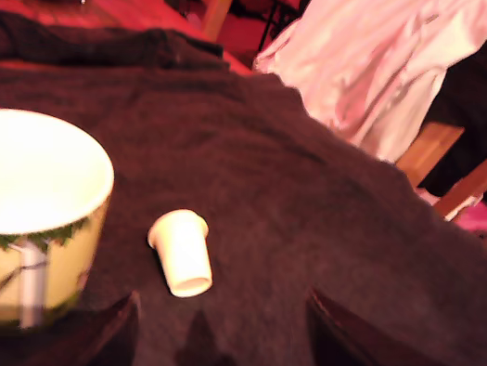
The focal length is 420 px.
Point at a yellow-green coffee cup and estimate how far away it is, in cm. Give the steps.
Pixel: (8, 186)
Edge pixels: (9, 110), (9, 330)
Size in the image = 330 - 110 = 220 px
True size ≈ 10.4 cm
Depth = focal length * true size / size in the image = 420 * 10.4 / 220 = 19.9 cm
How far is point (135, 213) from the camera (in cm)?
28.1
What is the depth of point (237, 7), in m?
3.058
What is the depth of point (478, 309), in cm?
29.1
